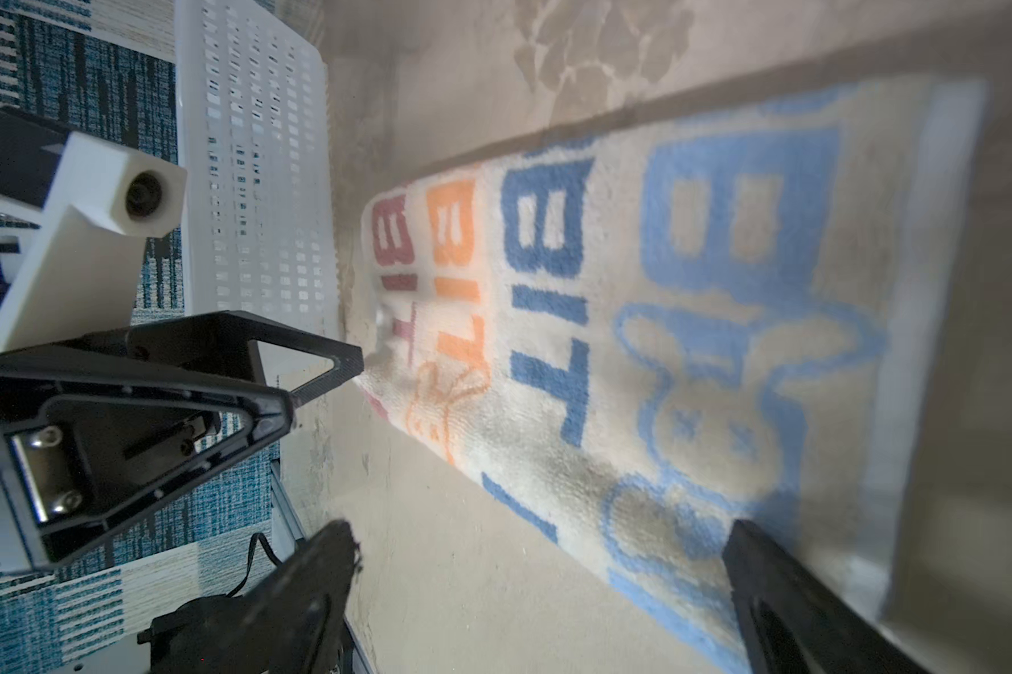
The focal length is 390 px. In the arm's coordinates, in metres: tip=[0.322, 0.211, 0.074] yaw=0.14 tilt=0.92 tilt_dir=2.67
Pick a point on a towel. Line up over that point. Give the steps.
Towel: pixel (639, 419)
Spot straight below the gripper: (647, 488)
Offset right in the image ≈ -0.002 m
Offset up in the image ≈ 0.022 m
Image right, in the arm's axes = (cos(yaw), sin(yaw)) = (cos(0.14), sin(0.14)) = (0.990, 0.140)
Image up, in the arm's axes = (-sin(yaw), cos(yaw)) = (-0.140, 0.990)
Move = offset right × image right + offset up × image up = -0.002 × (0.990, 0.140) + 0.022 × (-0.140, 0.990) = (-0.005, 0.021) m
New position = tip + move = (0.322, 0.211) + (-0.005, 0.021) = (0.317, 0.232) m
Length of the move = √((-0.005)² + 0.021²) = 0.022 m
Lined up before the move (within 0.02 m)? 0.022 ≥ 0.02, so no
